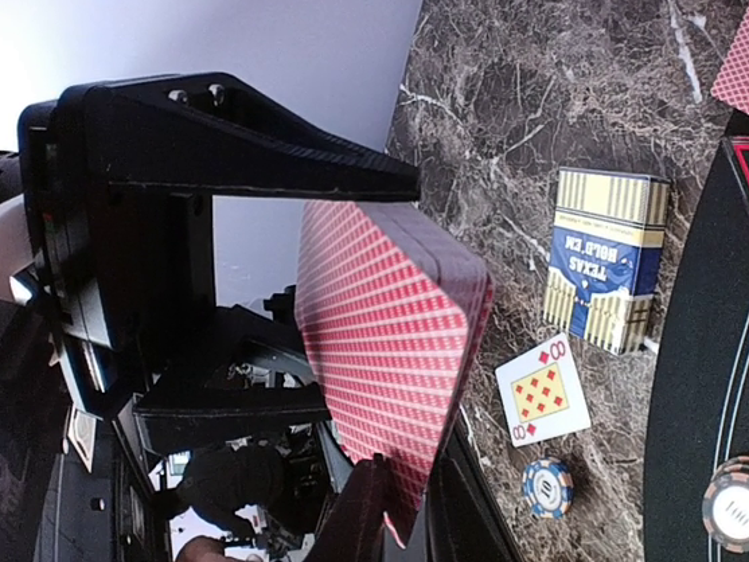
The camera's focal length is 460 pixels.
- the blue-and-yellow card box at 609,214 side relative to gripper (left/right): right
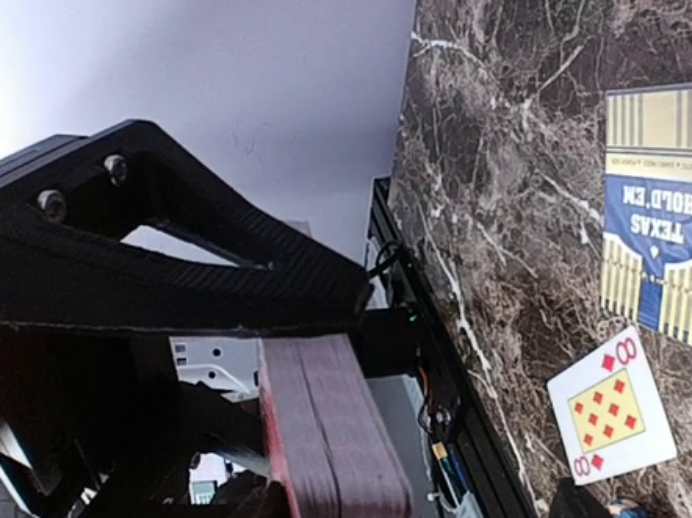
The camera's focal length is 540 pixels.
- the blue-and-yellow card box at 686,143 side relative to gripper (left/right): right
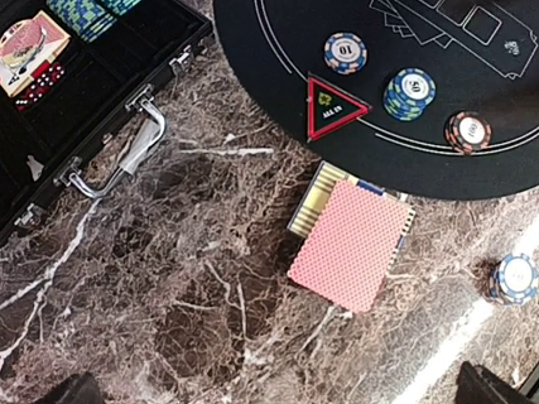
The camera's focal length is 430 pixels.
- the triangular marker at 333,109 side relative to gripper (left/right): right
